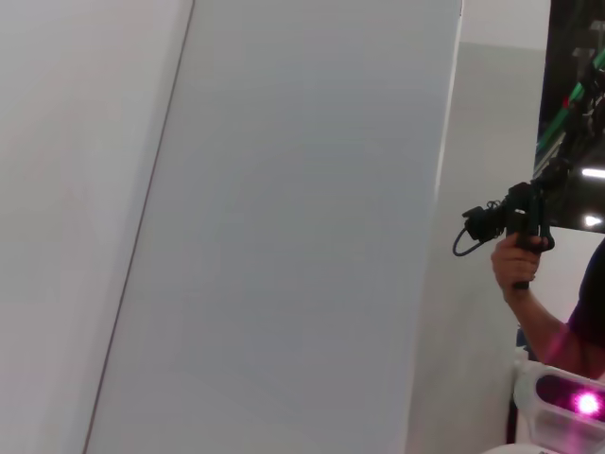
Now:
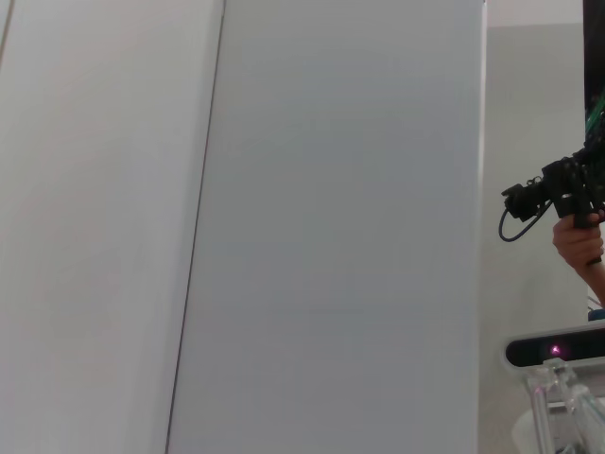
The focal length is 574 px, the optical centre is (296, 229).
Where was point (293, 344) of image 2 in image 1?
[232, 335]
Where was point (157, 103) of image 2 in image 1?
[118, 71]
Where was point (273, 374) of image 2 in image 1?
[209, 363]
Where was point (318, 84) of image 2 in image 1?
[287, 75]
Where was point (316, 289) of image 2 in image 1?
[262, 282]
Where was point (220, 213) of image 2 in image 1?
[172, 193]
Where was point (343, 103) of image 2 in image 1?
[310, 98]
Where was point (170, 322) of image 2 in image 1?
[107, 300]
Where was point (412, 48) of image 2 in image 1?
[385, 52]
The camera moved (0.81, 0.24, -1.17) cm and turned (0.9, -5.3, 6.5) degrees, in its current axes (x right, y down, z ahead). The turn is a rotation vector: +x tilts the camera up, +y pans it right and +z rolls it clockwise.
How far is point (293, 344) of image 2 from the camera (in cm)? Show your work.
Match in image 1: (232, 335)
Lens distortion: small
With the camera's turn undone = (232, 335) rotated by (-0.9, 5.3, -6.5) degrees = (298, 347)
Disparity in x = 298 − 293 = 5 px, too small to triangulate
Depth by eye ≈ 76.2 cm
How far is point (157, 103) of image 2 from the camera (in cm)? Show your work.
Match in image 1: (118, 71)
Lens distortion: small
With the camera's turn undone = (118, 71) rotated by (-0.9, 5.3, -6.5) degrees = (160, 102)
Disparity in x = 160 − 157 = 3 px, too small to triangulate
Depth by eye ≈ 73.3 cm
